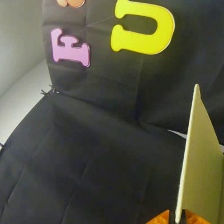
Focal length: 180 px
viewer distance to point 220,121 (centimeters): 90.8
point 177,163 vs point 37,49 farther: point 37,49
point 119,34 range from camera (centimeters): 85.9
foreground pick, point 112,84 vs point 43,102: point 112,84
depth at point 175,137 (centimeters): 107.4
